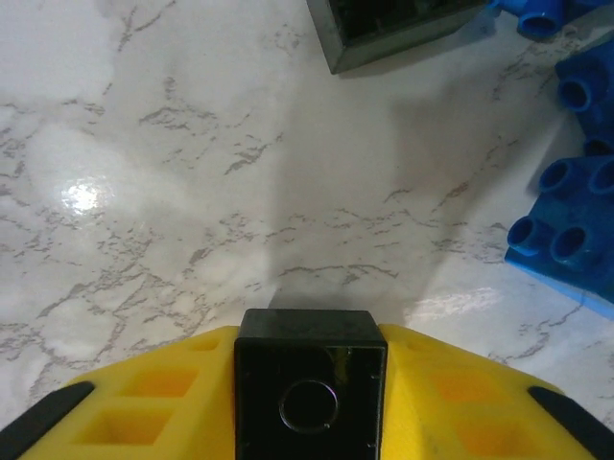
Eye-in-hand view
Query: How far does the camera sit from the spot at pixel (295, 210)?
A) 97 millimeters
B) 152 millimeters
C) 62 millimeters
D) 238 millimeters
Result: A
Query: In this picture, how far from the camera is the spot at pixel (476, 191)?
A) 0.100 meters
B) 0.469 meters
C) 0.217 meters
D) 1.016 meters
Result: A
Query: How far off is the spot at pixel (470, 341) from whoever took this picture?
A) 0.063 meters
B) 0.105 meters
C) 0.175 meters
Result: B
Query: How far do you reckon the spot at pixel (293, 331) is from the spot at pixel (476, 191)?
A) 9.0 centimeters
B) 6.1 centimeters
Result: B
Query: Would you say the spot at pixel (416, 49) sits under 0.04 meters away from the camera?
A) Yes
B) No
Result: B
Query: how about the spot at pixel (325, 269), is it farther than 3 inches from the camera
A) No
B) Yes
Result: B
